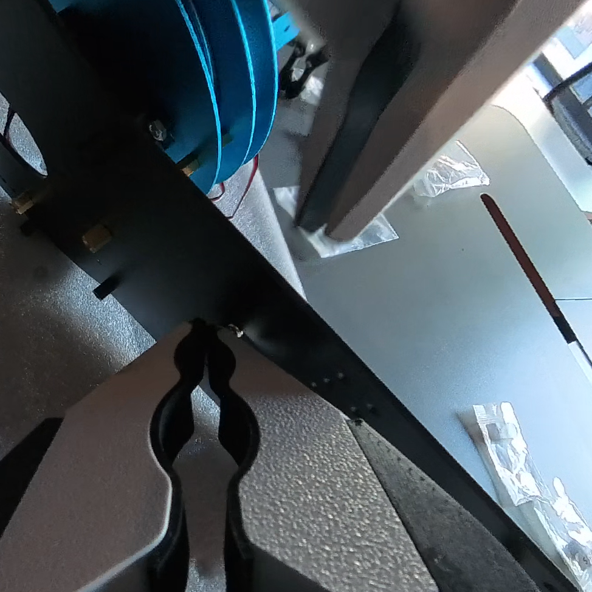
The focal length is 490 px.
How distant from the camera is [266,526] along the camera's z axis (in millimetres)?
70

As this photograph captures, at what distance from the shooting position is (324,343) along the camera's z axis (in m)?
0.114

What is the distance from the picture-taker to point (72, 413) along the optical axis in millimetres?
89

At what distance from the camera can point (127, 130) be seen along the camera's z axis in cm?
10.9

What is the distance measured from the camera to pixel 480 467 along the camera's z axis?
30.6 centimetres

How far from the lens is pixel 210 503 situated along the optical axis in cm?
19.9

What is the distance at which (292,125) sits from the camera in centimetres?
40.9

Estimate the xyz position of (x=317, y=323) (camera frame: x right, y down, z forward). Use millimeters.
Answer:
(4, 7, 111)

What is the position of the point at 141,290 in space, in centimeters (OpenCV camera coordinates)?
(-5.9, -0.1, 17.8)

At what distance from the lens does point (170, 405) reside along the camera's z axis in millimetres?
95

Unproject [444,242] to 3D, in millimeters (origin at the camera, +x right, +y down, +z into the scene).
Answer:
(112, -37, 430)

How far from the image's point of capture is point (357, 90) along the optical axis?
12.3cm
